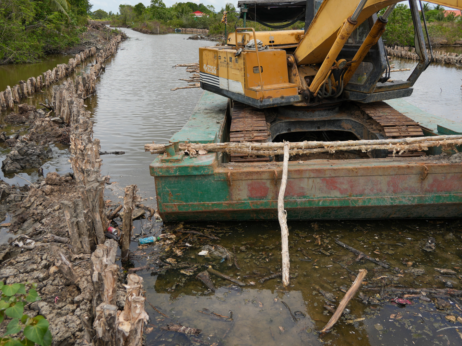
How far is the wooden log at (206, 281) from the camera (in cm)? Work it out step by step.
Endpoints: (197, 274), (215, 291)
Real span ≈ 26.6 cm
Span in the image = √((215 - 197)² + (291 - 274)²) = 25 px
Focal length ≈ 390 px
Distance = focal length × real span / span in the image = 390 × 26.6 / 25 = 415.0 cm
